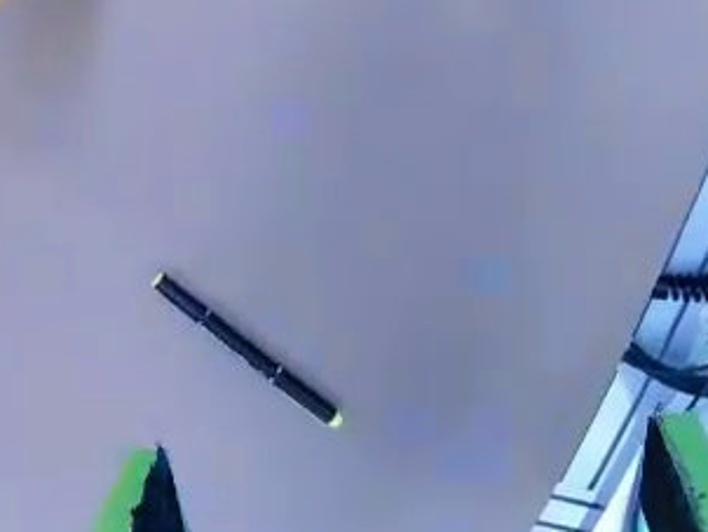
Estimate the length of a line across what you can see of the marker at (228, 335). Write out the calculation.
Physical span ≈ 13.5 cm
Edges: (155, 277), (340, 425)
Span in the image = √((340 - 155)² + (425 - 277)²) = 237 px
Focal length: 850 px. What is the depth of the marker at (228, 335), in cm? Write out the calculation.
Depth = focal length · physical span / span in the image = 850 · 13.5 / 237 = 48.4 cm
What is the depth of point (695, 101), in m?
0.417
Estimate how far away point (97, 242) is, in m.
0.454
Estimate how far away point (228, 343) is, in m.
0.461
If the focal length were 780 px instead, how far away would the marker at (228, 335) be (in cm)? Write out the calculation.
Depth = focal length · physical span / span in the image = 780 · 13.5 / 237 = 44.4 cm
